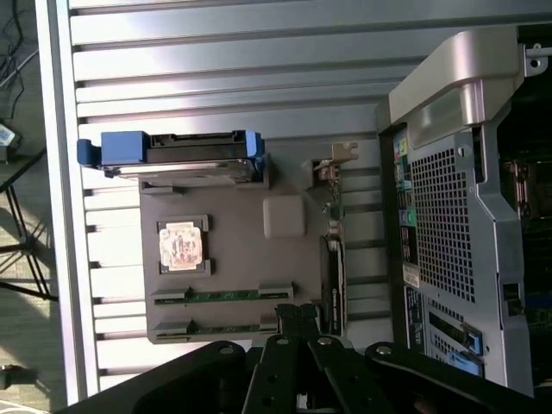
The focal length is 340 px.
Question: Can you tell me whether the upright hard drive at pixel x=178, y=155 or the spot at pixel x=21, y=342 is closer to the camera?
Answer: That would be the upright hard drive at pixel x=178, y=155.

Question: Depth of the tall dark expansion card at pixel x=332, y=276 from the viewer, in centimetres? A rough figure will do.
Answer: 29 centimetres or so.

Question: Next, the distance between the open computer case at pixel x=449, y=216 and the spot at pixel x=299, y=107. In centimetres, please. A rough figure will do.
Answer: approx 20 centimetres

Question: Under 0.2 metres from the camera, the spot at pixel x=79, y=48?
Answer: no

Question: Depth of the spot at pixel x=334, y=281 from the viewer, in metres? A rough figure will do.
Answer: Somewhere near 0.29 metres.

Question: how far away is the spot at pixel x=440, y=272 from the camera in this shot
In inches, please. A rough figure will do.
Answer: About 11 inches.

